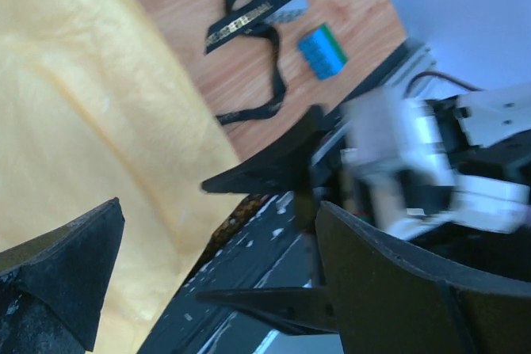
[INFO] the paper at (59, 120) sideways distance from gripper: Left 11.9 cm.
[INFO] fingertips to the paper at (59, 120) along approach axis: 10.3 cm.
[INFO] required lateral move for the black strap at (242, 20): Right.
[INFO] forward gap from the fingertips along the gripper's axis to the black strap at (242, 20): 30.5 cm.
